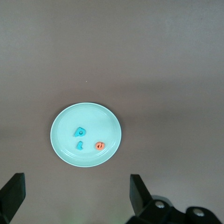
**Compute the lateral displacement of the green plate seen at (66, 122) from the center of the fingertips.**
Left 0.054 m

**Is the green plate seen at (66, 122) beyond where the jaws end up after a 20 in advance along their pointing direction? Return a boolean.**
False

